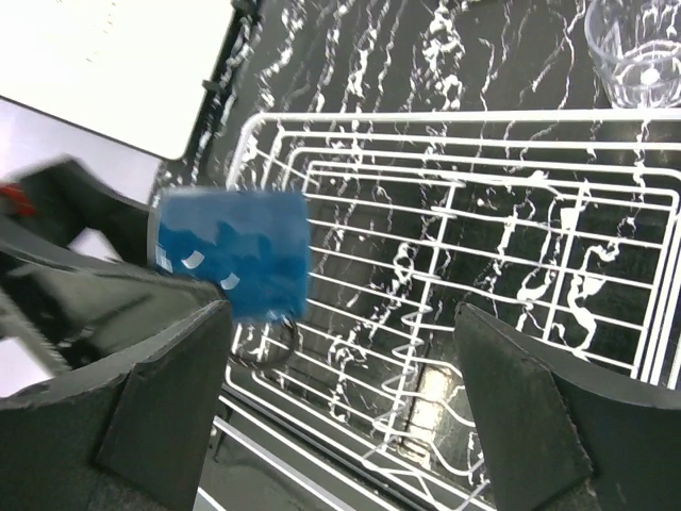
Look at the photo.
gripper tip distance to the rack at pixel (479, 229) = 288 millimeters
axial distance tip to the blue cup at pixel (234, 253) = 65 millimeters
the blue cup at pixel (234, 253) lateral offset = left 57 millimeters
